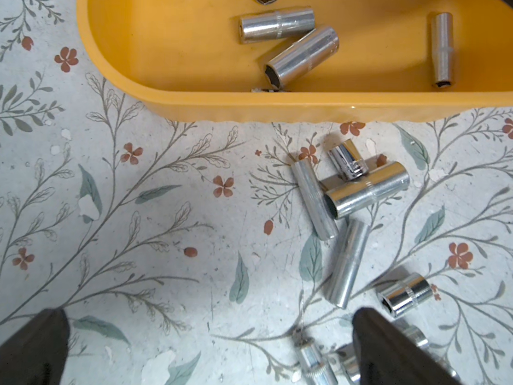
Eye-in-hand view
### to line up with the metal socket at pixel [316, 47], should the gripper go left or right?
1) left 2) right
2

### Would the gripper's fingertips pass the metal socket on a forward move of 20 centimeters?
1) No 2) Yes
2

